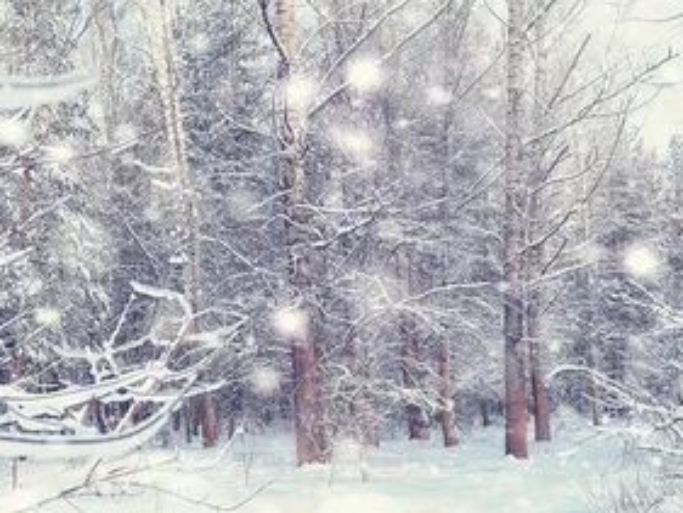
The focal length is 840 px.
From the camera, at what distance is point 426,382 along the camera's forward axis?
17.6 meters

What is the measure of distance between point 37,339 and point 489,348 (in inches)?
505

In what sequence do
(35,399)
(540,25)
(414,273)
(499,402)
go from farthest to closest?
(499,402)
(414,273)
(540,25)
(35,399)

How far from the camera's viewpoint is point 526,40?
11811 mm

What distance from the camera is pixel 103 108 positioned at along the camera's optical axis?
22353 mm

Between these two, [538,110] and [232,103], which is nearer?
[538,110]

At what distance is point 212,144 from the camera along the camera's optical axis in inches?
829

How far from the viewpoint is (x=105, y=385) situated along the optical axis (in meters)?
1.39

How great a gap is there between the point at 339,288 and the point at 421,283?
9395 millimetres

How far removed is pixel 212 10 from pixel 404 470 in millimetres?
15158

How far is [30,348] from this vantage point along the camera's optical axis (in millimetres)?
16599

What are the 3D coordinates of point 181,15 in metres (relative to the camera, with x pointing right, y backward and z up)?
(-4.25, -22.51, 6.42)

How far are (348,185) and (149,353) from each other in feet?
16.7

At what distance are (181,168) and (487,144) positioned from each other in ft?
28.2

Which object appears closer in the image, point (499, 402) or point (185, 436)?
point (185, 436)

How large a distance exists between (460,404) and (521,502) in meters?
22.2

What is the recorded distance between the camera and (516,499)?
865 centimetres

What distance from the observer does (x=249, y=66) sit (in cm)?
1966

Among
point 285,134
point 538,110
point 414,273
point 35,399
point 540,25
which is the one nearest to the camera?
point 35,399

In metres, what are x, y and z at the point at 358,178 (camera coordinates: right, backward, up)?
(0.34, -15.88, 1.48)

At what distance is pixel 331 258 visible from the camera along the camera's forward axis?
40.0 ft

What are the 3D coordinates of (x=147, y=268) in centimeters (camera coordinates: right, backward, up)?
(-485, -2143, -29)

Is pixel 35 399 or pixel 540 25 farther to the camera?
pixel 540 25
